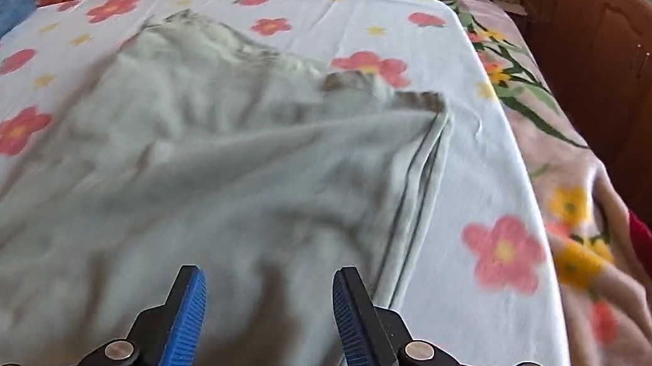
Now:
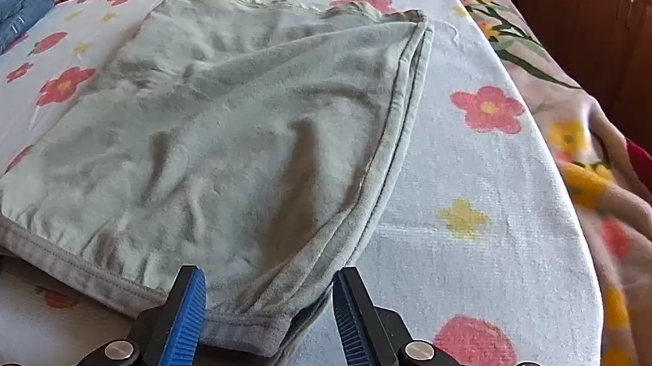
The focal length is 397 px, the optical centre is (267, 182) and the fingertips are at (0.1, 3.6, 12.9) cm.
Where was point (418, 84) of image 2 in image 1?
[426, 214]
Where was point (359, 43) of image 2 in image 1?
[360, 141]
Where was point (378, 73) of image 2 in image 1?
[378, 199]
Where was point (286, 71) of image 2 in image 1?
[263, 178]
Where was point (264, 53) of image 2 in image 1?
[240, 143]
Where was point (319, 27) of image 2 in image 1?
[314, 107]
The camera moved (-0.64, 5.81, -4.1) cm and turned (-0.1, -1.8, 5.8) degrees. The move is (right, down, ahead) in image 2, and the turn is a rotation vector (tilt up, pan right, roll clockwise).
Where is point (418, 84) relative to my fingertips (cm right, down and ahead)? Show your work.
In image 1: (426, 214)
Lens distortion: too large to triangulate
Depth ≈ 19.4 cm
Right of the camera ≈ 7.9 cm
Down from the camera ≈ -5.2 cm
From the fingertips = (right, down, depth) - fingertips = (7.9, -5.2, 19.4) - (0.1, 3.6, 12.9) = (7.8, -8.8, 6.5) cm
Would closing now pinch that exact spot? no
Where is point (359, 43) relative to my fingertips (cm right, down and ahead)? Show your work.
In image 1: (360, 141)
Lens distortion: too large to triangulate
Depth ≈ 22.7 cm
Right of the camera ≈ 5.6 cm
Down from the camera ≈ -8.5 cm
From the fingertips = (right, down, depth) - fingertips = (5.6, -8.5, 22.7) - (0.1, 3.6, 12.9) = (5.5, -12.1, 9.8) cm
Would closing now pinch that exact spot? no
